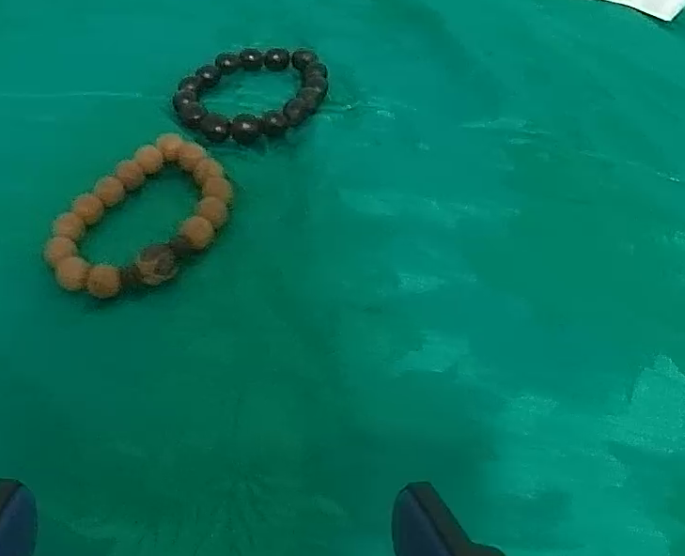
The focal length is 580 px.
green cloth pixel = column 504, row 338
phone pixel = No phone in this image
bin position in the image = No bin in this image
